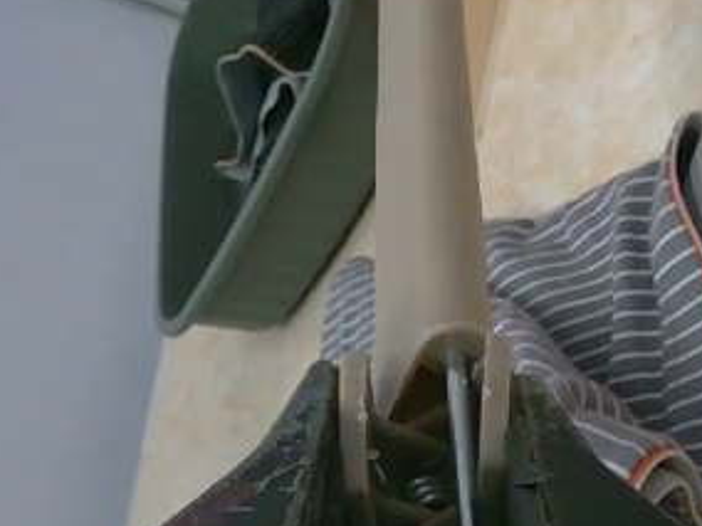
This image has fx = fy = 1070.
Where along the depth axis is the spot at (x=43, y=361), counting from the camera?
88.2 centimeters
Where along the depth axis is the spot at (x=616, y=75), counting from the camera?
37.3 centimeters
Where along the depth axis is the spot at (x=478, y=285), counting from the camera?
13.9 centimeters
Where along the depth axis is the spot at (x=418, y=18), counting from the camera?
17.7 centimeters
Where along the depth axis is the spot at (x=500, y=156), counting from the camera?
43.8 centimeters
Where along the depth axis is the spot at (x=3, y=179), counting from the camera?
90.8 centimeters
